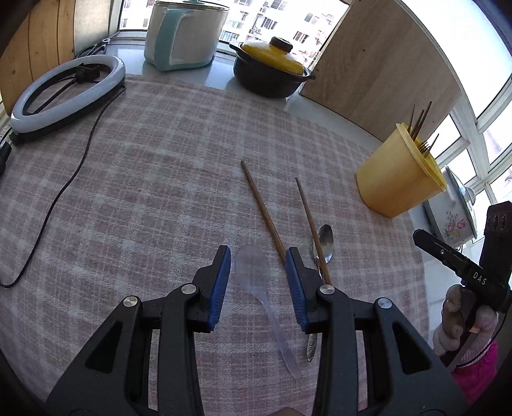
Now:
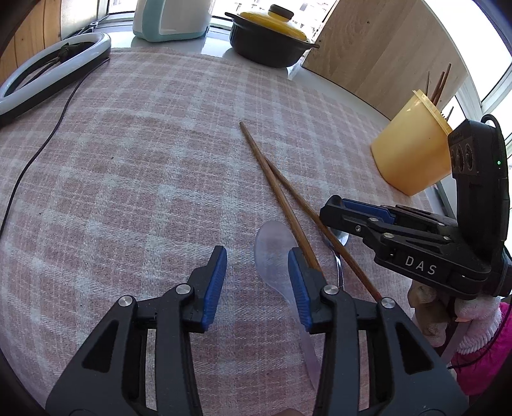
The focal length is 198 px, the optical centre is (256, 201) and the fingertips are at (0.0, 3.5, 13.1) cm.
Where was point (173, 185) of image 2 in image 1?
[189, 215]
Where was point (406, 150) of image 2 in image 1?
[384, 180]
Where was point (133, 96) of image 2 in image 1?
[151, 132]
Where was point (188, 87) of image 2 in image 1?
[197, 125]
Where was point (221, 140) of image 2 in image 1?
[224, 178]
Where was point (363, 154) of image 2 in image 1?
[346, 182]
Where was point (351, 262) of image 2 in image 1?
[326, 275]
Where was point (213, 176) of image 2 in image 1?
[219, 208]
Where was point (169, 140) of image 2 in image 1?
[184, 177]
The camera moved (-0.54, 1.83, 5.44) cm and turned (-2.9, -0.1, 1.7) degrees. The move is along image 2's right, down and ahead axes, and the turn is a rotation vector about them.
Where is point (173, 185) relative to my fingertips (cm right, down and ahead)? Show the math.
In image 1: (189, 215)
Lens distortion: too large to triangulate
Estimated depth ≈ 13.8 cm
Right of the camera ≈ -6.2 cm
Down from the camera ≈ -1.2 cm
Offset = (right, down, depth) - fingertips = (-6.2, -1.2, 13.8) - (0.0, 3.5, 13.1) = (-6.2, -4.7, 0.7) cm
Is that point where the fingertips would close? no
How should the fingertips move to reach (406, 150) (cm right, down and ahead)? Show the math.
In image 1: (384, 180)
Lens distortion: too large to triangulate
Estimated depth ≈ 21.6 cm
Right of the camera ≈ 21.5 cm
Down from the camera ≈ -7.3 cm
Offset = (right, down, depth) - fingertips = (21.5, -7.3, 21.6) - (0.0, 3.5, 13.1) = (21.5, -10.8, 8.5) cm
Is that point where the fingertips would close? no
